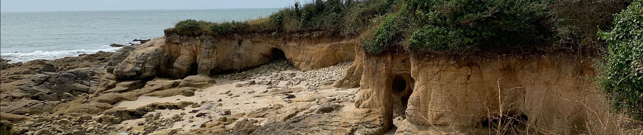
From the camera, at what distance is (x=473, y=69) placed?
1159 cm

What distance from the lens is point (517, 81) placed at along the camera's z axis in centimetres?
1154

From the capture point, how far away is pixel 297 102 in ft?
57.3

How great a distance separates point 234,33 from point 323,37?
5.04 meters

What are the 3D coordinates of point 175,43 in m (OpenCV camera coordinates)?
(-7.25, -1.22, 26.58)

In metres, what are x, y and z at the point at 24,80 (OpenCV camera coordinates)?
(-12.65, 0.55, 22.84)

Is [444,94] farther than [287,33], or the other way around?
[287,33]

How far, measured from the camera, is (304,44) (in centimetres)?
2433

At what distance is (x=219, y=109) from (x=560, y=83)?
37.5 feet

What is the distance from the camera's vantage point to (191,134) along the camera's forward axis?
15.1 meters

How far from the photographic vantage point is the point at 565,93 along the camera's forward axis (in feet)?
35.4

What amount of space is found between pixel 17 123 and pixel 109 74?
25.2ft

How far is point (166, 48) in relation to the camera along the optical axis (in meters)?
26.7

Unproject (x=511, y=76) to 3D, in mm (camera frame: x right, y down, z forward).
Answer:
(4106, 201, 11570)

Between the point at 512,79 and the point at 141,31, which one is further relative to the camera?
the point at 141,31

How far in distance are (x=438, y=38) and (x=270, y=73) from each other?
544 inches

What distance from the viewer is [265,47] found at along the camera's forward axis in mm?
25844

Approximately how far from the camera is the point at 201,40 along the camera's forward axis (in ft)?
85.8

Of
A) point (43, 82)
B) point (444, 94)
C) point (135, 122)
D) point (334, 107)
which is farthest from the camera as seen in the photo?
point (43, 82)

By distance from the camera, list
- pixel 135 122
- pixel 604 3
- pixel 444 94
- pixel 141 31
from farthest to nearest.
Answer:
pixel 141 31
pixel 135 122
pixel 444 94
pixel 604 3

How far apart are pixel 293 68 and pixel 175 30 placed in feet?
21.3

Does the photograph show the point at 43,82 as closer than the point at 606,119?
No

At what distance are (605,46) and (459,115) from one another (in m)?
3.35
